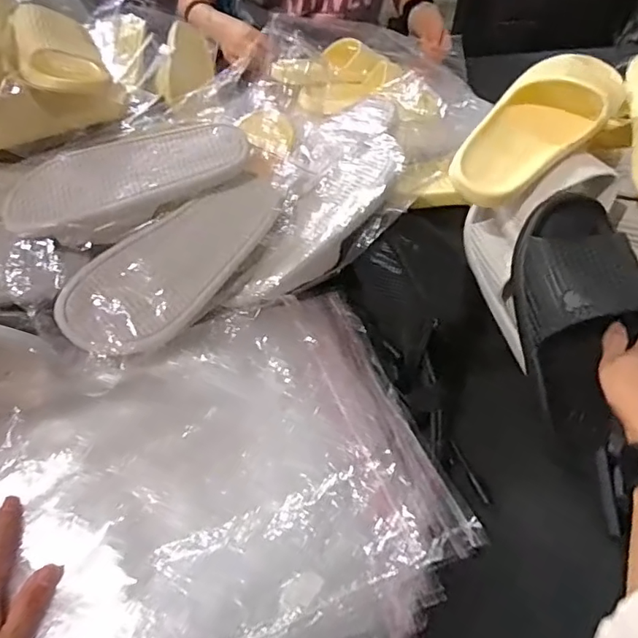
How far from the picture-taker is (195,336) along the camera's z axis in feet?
1.735

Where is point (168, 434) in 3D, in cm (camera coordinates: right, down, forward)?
(-14.5, 11.0, 48.6)

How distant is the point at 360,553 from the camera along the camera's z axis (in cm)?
42.7

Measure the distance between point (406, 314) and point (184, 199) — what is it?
0.271 m

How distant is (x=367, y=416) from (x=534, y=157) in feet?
1.048

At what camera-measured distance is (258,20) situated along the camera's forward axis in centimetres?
105.4

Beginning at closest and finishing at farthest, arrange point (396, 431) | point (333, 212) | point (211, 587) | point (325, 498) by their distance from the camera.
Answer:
point (211, 587), point (325, 498), point (396, 431), point (333, 212)

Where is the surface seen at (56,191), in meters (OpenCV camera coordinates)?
(-0.269, -0.130, 0.496)

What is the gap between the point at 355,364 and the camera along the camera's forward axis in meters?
0.546

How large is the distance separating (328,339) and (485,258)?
0.218 metres

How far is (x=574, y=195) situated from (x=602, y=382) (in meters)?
0.185

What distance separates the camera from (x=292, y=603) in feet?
1.333

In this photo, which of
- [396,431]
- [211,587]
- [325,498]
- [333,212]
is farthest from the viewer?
[333,212]

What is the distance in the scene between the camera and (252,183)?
1.841 ft

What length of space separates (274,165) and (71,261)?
25.0 centimetres

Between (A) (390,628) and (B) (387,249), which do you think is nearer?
(A) (390,628)

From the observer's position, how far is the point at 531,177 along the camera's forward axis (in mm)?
538

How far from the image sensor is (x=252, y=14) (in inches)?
40.97

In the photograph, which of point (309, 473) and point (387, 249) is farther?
point (387, 249)

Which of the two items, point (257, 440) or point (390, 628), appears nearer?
point (390, 628)

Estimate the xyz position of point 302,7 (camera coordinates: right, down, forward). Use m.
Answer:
(-0.033, -0.636, 0.993)

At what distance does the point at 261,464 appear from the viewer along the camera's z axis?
471 millimetres

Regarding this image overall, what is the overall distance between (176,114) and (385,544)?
595mm
